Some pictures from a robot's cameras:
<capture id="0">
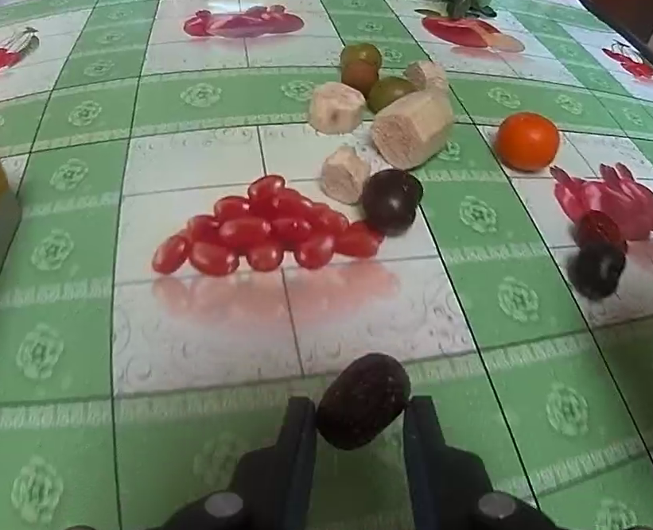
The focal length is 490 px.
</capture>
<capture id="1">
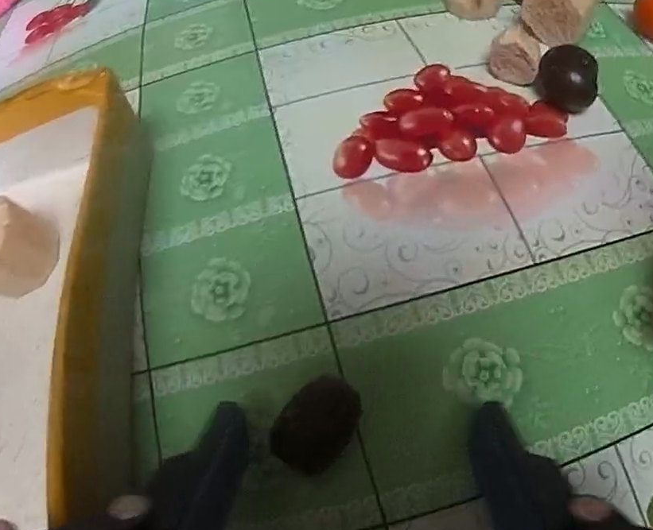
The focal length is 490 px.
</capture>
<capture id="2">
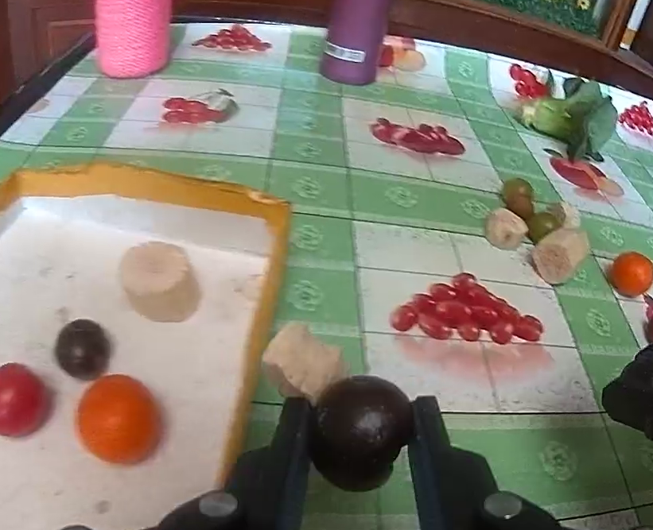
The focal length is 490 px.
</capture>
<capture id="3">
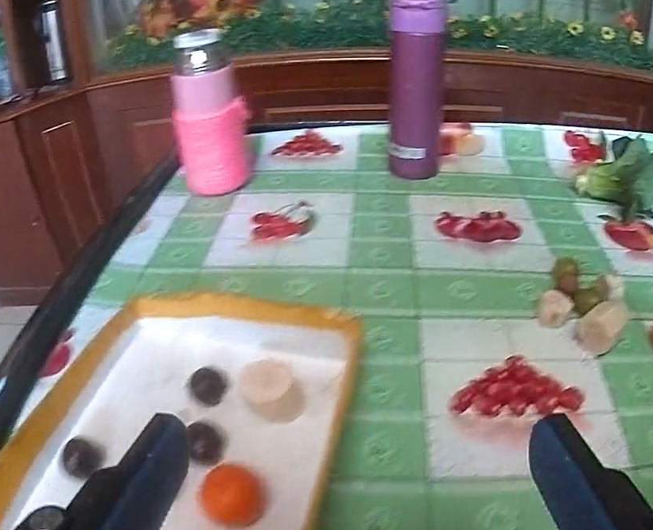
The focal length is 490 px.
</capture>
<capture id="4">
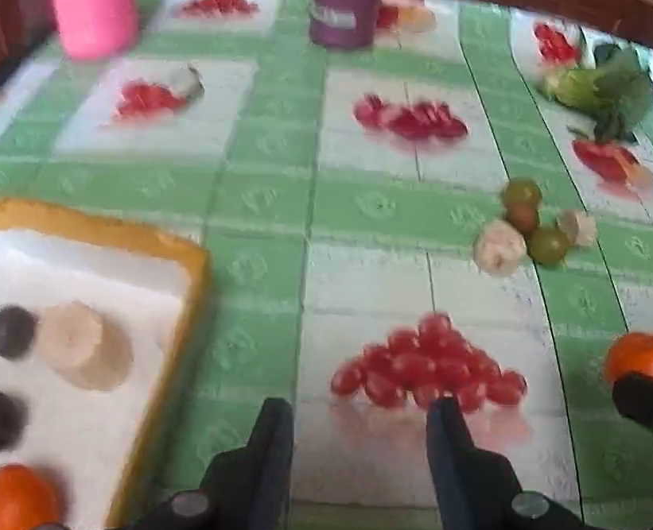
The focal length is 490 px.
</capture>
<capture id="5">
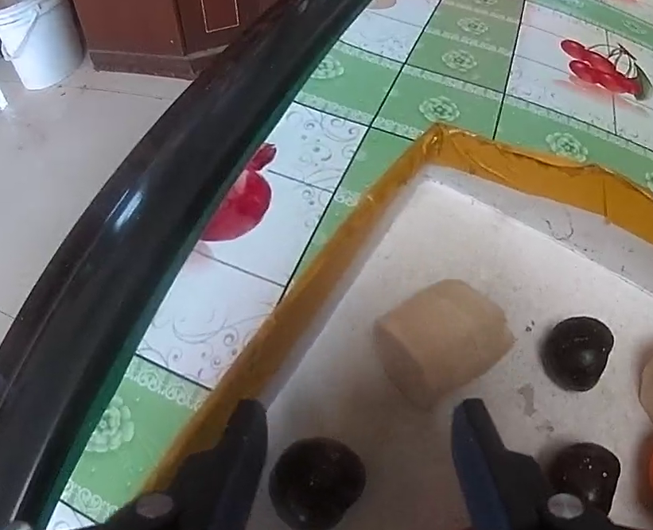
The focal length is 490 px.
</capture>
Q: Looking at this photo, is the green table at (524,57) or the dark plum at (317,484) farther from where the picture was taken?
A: green table
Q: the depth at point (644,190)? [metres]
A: 0.15
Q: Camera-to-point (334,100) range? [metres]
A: 0.23
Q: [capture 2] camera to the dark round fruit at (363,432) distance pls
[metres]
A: 0.11
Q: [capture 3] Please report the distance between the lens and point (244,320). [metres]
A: 0.34
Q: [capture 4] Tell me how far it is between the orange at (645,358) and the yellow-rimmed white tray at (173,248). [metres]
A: 0.20
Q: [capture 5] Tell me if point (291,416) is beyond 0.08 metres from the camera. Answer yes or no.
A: Yes
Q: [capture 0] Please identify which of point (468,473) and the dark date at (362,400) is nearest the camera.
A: point (468,473)
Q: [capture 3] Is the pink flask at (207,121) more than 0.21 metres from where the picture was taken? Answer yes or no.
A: Yes
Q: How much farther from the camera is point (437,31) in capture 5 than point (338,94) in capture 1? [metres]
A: 0.09
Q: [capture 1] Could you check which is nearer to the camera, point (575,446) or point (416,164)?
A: point (575,446)
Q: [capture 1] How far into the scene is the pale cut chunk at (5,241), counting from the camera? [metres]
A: 0.14
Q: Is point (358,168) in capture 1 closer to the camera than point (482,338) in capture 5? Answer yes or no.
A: No
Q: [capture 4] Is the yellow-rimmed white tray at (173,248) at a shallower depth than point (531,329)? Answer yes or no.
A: Yes
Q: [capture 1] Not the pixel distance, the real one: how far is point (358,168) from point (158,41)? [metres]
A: 0.14
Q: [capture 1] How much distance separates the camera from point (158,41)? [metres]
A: 0.23
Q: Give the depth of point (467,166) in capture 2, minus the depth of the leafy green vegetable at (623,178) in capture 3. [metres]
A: -0.07
